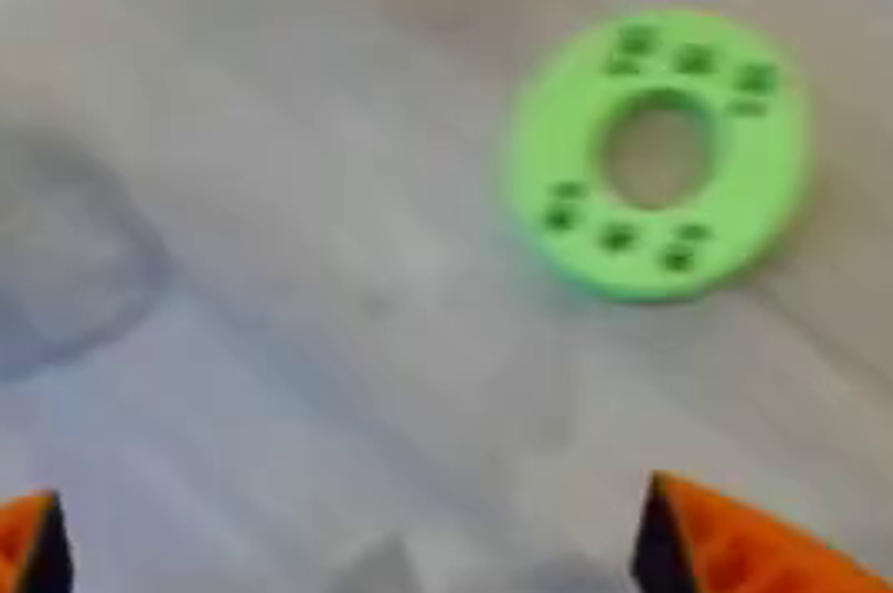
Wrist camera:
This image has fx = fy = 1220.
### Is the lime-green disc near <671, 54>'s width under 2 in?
No

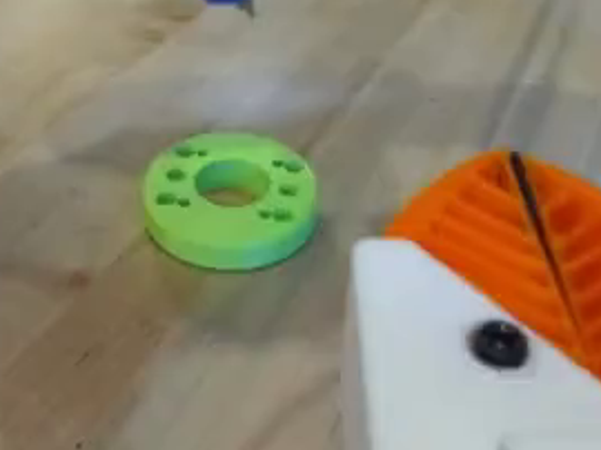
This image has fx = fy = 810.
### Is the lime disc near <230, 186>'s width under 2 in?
No

